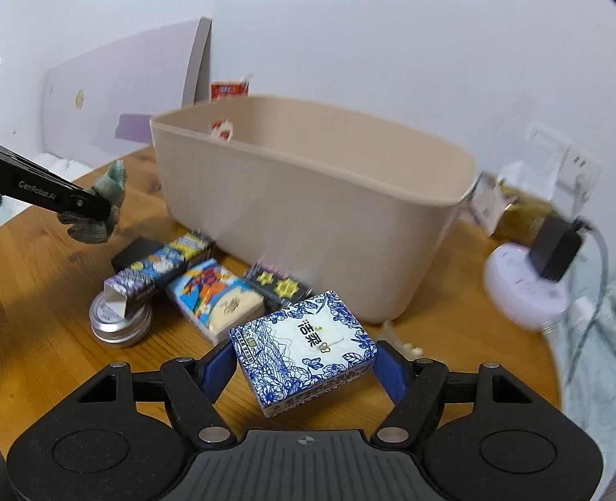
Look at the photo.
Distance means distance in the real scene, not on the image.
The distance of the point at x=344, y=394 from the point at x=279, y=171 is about 15 centimetres.
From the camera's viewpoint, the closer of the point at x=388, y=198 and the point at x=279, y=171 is the point at x=388, y=198.
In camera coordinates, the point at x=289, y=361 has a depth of 12 centimetres.
